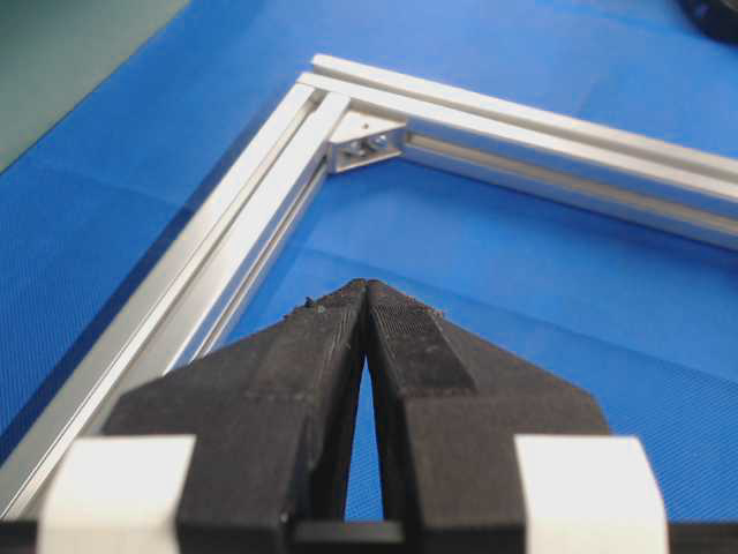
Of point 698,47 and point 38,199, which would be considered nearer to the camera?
point 38,199

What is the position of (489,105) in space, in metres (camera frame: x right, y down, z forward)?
(0.068, -0.085, 0.372)

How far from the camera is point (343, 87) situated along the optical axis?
0.38 m

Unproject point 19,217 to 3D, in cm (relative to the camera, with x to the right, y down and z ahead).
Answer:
(-15.4, -2.5, 33.5)

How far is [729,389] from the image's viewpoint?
28.6cm

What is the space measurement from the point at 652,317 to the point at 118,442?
0.28 m

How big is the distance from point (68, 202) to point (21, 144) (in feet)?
0.19

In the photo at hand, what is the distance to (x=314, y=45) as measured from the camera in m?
0.45

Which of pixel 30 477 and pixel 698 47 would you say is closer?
pixel 30 477

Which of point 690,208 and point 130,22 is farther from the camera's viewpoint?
point 130,22

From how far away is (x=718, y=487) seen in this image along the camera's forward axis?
25.7 centimetres

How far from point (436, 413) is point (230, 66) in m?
0.39

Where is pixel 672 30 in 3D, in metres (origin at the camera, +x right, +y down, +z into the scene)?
(0.209, -0.159, 0.481)

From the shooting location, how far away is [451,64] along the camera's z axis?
0.44 m

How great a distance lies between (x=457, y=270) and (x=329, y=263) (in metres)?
0.06

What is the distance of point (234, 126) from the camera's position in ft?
1.27

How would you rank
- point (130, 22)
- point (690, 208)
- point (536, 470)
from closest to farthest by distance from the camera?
point (536, 470) → point (690, 208) → point (130, 22)

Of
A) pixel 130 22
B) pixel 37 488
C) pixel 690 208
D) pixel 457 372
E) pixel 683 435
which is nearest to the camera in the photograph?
pixel 457 372

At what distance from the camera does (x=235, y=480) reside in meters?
0.06

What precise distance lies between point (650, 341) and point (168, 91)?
280 mm

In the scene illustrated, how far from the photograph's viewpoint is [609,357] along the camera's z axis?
293 mm

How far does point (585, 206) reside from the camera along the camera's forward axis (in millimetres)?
353

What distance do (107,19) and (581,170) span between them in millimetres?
305
